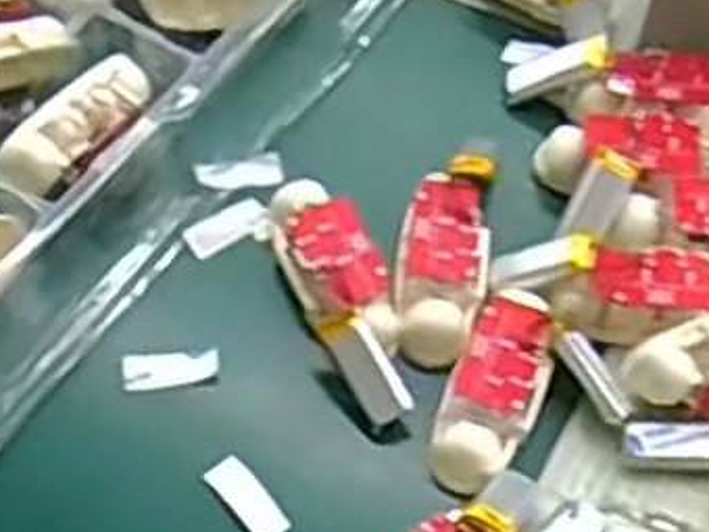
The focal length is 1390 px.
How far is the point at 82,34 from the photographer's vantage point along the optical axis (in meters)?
0.44

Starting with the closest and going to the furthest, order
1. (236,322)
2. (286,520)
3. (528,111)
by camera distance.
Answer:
1. (286,520)
2. (236,322)
3. (528,111)

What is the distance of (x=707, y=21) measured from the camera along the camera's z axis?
44.8 centimetres

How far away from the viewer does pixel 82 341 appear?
40.1 centimetres

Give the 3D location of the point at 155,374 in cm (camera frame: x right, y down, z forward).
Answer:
(-5.7, 3.1, 39.6)

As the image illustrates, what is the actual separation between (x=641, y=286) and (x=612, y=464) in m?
0.05

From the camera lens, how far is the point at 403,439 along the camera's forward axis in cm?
39.4

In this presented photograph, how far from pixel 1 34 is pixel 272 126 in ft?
0.29

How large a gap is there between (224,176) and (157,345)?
62 mm

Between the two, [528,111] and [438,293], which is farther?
[528,111]

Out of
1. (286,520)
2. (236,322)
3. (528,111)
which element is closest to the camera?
(286,520)

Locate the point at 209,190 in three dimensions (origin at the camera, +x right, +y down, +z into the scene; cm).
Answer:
(-4.5, -2.3, 43.2)

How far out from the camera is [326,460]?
389 millimetres

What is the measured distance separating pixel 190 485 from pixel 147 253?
3.04 inches

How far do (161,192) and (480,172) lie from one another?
0.10 m

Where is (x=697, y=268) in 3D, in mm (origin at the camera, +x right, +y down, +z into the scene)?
(99, 1, 406)

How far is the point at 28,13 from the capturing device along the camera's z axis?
0.44 meters

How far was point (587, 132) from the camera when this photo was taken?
1.427 feet

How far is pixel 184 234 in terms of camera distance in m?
0.42

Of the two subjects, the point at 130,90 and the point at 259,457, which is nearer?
the point at 259,457

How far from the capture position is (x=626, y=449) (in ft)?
1.26

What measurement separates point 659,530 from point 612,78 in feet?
0.49

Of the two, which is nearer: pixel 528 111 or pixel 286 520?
pixel 286 520
